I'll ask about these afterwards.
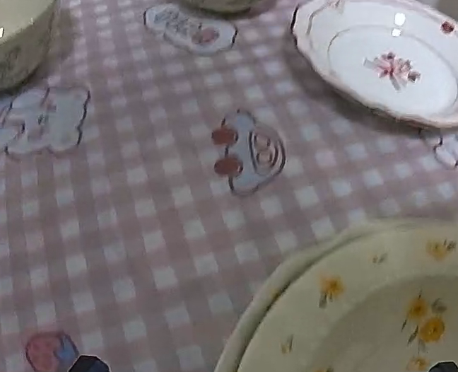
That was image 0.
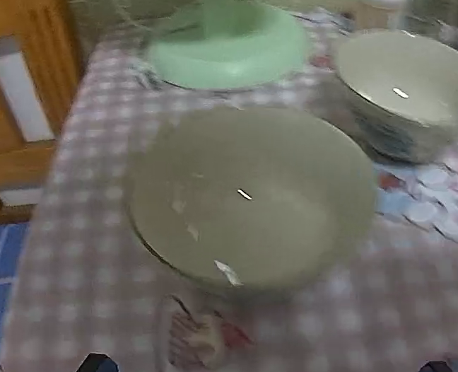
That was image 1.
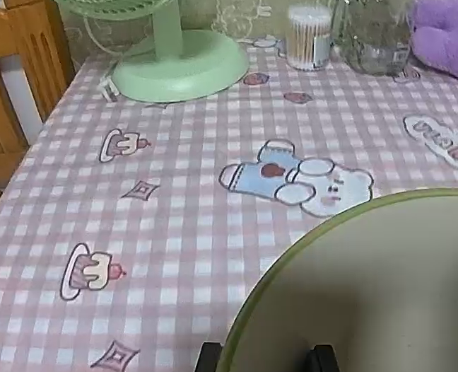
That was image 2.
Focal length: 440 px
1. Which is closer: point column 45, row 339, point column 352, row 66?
Point column 45, row 339.
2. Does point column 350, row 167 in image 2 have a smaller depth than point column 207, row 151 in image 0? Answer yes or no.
No.
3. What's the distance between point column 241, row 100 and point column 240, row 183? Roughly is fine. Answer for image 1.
About 14 centimetres.
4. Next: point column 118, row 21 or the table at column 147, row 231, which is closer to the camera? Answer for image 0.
The table at column 147, row 231.
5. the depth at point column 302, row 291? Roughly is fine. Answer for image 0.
About 19 centimetres.
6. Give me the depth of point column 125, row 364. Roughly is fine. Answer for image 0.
About 21 centimetres.
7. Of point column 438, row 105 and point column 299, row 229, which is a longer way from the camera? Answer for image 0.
Point column 438, row 105.
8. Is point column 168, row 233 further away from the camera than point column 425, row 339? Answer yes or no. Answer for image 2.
Yes.
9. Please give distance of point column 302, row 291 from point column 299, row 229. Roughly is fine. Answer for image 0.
About 7 centimetres.
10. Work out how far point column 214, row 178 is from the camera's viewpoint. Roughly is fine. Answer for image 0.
About 28 centimetres.
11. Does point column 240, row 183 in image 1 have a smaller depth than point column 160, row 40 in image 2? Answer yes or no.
Yes.
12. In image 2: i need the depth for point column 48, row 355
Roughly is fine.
About 27 centimetres.
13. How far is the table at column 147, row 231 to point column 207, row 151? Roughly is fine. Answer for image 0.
About 7 centimetres.
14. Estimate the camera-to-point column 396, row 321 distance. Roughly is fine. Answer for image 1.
About 23 centimetres.
